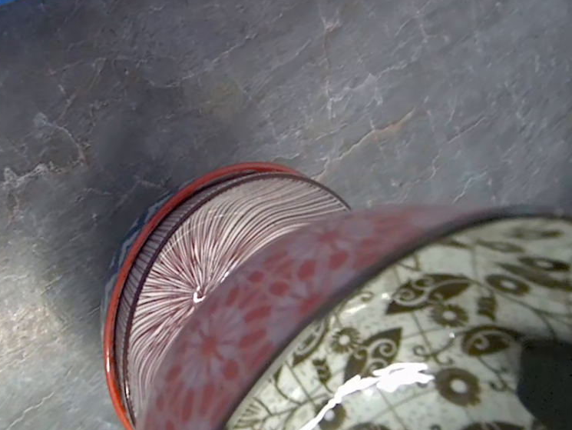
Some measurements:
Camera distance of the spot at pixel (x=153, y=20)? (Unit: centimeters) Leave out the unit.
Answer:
21.9
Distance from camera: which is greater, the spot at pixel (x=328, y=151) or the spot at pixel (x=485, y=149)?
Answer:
spot at pixel (x=485, y=149)
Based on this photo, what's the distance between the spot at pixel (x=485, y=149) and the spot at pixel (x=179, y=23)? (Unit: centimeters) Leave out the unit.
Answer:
22.6
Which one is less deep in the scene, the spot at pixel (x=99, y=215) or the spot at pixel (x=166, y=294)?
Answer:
spot at pixel (x=166, y=294)
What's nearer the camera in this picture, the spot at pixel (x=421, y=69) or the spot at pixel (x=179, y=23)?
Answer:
spot at pixel (x=179, y=23)
